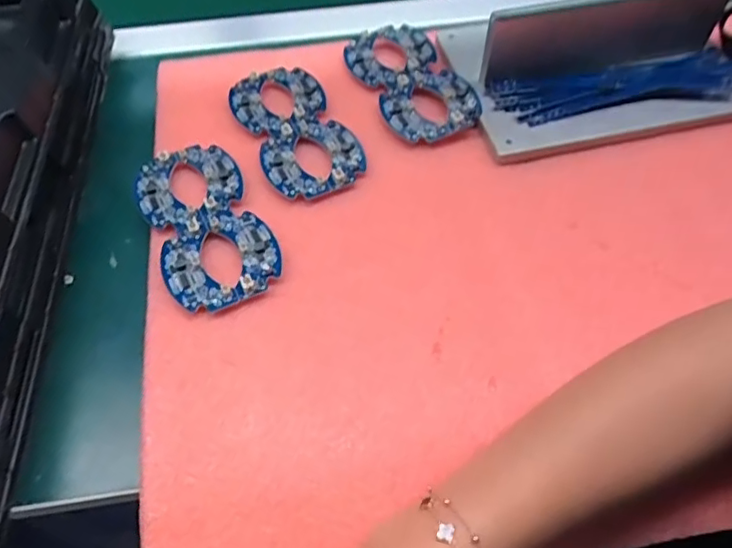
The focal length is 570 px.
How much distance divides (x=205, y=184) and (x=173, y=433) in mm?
162

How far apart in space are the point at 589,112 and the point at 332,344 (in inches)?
9.15

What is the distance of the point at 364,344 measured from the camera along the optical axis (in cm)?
30.5

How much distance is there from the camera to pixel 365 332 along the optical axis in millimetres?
309

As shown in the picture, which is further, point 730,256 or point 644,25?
point 644,25

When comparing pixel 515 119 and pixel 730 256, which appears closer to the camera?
pixel 730 256

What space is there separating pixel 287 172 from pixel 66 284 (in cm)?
15.2

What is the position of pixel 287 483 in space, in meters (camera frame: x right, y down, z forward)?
(-0.038, 0.100, 0.271)

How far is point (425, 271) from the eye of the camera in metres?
0.33

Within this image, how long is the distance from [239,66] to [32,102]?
0.15 meters

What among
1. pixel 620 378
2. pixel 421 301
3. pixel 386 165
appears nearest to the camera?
pixel 620 378

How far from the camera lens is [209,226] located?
343 mm

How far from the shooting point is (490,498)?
0.23 metres

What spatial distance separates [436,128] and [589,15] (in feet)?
0.43

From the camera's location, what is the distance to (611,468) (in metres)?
0.23

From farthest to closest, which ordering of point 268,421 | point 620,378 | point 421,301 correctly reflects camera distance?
1. point 421,301
2. point 268,421
3. point 620,378

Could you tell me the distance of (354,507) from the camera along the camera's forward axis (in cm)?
26.7

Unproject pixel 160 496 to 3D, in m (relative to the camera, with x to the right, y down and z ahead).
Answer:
(-0.096, 0.104, 0.266)

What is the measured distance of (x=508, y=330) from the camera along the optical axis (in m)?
0.31

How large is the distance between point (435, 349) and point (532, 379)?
0.170 feet

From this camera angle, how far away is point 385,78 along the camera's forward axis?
42.3 cm

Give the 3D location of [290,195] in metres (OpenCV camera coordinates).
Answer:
(-0.048, -0.050, 0.362)

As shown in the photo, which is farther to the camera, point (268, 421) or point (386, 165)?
point (386, 165)
